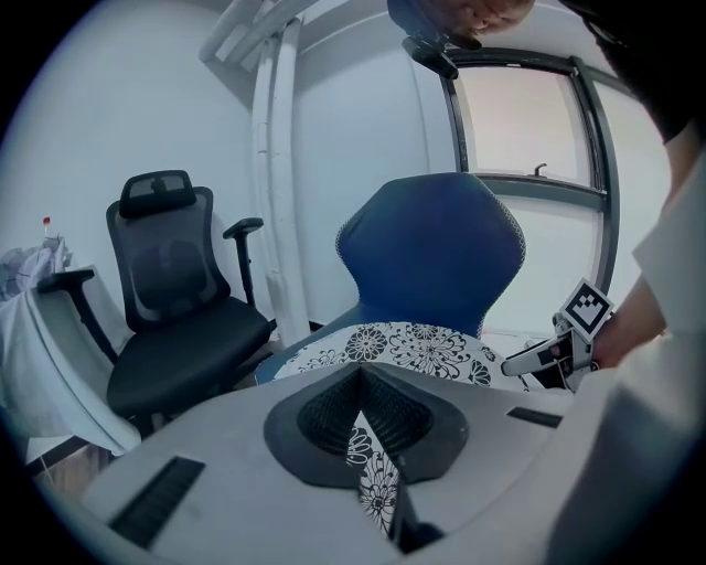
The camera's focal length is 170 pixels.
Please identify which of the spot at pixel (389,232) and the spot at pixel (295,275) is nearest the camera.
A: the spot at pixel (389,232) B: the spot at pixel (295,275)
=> A
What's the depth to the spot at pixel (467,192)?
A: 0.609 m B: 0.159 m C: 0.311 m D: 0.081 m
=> C
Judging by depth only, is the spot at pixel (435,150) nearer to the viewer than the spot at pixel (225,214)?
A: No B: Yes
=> B
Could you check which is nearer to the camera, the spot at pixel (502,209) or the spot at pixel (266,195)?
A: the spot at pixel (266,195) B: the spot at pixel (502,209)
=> B
